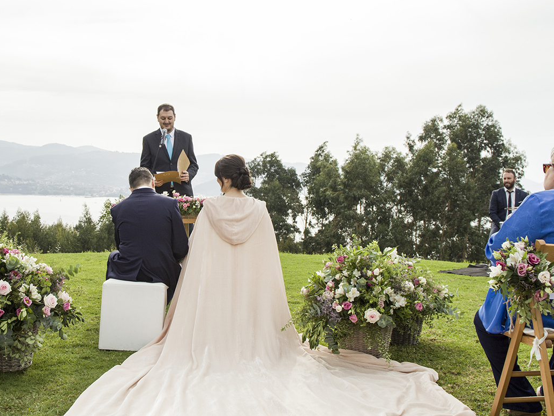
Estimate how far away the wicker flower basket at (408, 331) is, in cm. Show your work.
Endpoints: (392, 331), (421, 331)
True span ≈ 31.2 cm
Span in the image = 421 - 392 = 29 px
Focal length ≈ 590 px
Distance from the camera = focal length × true span / span in the image = 590 × 31.2 / 29 = 634.8 cm
